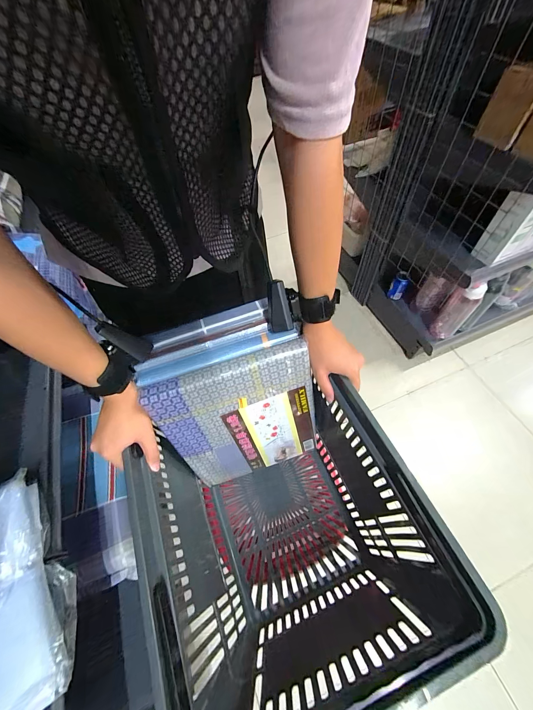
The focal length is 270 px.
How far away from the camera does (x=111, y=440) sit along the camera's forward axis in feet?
1.147

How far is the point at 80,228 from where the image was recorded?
359mm

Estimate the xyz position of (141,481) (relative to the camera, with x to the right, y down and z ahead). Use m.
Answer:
(-0.168, 0.170, 0.361)

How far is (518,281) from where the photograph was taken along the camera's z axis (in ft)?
3.296

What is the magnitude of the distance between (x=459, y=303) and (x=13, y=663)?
4.253 feet

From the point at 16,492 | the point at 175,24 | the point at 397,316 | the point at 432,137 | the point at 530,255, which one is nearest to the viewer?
the point at 175,24

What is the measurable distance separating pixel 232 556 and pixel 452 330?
1029mm

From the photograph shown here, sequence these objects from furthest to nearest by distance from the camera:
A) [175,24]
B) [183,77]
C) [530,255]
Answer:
[530,255] > [183,77] > [175,24]

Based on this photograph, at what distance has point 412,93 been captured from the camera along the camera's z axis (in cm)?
71.8

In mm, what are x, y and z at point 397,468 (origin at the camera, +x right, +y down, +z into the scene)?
(158, 136, 322)

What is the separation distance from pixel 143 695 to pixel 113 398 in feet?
2.506

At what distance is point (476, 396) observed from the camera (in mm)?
1137

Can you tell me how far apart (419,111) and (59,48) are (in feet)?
3.019

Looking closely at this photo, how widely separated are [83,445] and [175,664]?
0.729m

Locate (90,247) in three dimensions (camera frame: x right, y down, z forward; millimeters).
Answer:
(-250, -153, 382)

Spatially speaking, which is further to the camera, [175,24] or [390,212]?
[390,212]

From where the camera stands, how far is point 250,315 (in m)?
0.417

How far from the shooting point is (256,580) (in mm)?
468

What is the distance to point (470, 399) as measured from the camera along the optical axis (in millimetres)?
1159

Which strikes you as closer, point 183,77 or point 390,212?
point 183,77

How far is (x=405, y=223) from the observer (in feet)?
2.952

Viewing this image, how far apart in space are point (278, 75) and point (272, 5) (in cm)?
3.2

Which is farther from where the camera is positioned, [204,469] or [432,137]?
[432,137]
